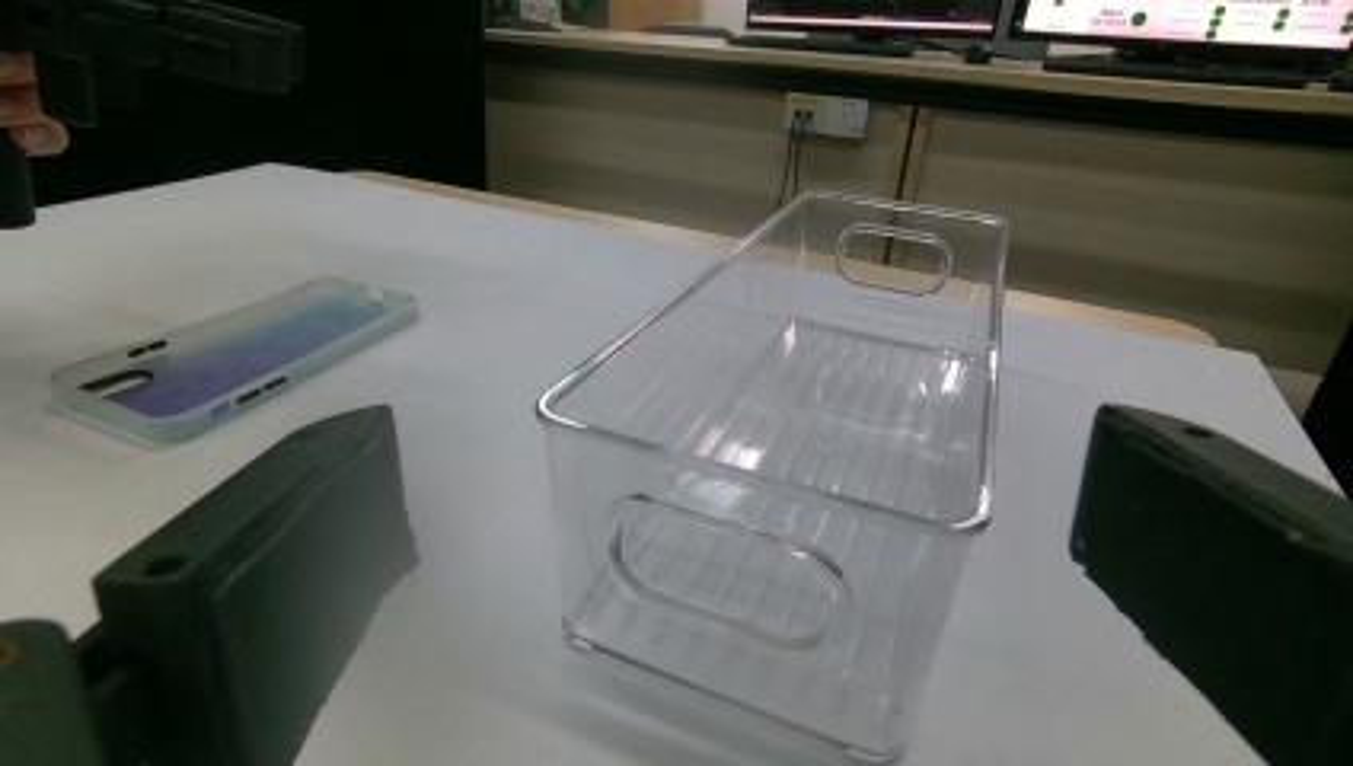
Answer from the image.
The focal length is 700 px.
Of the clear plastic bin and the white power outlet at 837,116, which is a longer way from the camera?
The white power outlet is more distant.
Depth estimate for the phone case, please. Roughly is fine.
That's 30 cm.
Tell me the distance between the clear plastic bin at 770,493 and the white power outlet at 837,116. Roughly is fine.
Close to 144 cm.
